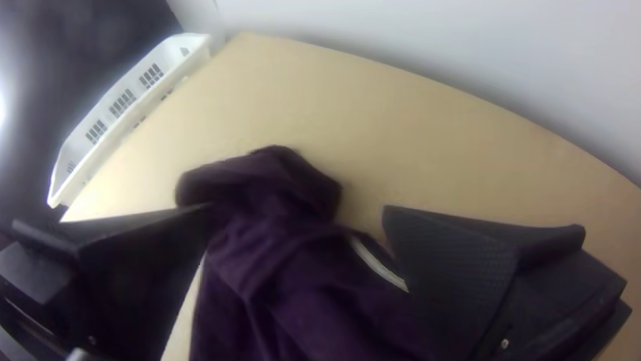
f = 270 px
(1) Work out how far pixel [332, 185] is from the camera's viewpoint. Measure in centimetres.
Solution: It's roughly 27.5cm from the lens.
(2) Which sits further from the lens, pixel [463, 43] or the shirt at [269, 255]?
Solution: The farther one is pixel [463, 43].
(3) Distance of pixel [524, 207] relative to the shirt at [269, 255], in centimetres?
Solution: Approximately 24.9cm.
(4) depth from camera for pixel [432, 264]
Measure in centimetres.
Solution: Approximately 7.5cm.
